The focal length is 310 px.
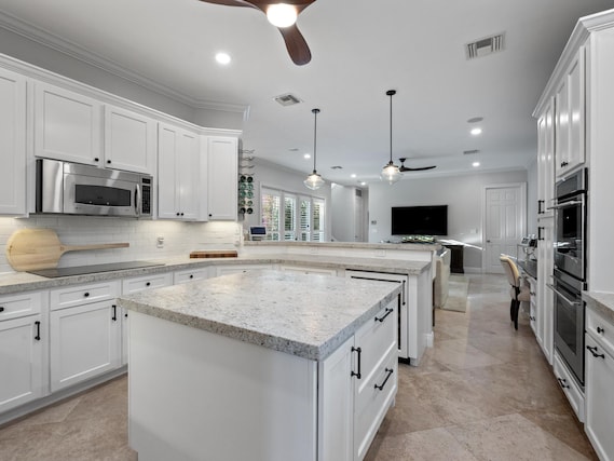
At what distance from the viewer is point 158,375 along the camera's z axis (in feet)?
4.43

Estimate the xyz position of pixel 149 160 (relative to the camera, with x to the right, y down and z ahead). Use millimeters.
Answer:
(-1569, -697, 3016)

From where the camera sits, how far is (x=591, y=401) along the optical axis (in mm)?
1686

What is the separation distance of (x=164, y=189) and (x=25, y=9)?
1.65 metres

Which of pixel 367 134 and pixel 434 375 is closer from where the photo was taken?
pixel 434 375

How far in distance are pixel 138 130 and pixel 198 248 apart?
60.3 inches

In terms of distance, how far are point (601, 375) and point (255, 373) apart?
1.71 m

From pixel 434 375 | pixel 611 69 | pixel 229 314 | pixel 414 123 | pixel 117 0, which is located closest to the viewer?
pixel 229 314

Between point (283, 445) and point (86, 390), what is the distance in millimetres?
2097

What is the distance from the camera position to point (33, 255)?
7.72 ft

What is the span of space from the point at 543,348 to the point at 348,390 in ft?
8.21

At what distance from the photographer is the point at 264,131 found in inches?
199

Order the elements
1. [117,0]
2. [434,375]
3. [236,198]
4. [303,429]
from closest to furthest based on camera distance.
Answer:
1. [303,429]
2. [117,0]
3. [434,375]
4. [236,198]

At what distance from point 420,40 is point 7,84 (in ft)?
10.2

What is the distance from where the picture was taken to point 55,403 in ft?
6.96

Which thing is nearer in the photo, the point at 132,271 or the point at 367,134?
the point at 132,271

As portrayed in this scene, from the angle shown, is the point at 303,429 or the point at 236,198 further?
the point at 236,198

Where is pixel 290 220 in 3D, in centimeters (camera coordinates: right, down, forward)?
(-45, -26, 834)

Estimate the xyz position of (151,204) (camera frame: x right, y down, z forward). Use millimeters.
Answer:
(-1549, -258, 3021)

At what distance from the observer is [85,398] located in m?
2.19

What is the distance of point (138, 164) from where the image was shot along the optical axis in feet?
9.57

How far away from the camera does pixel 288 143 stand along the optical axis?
5763 mm

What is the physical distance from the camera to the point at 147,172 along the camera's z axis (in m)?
3.00
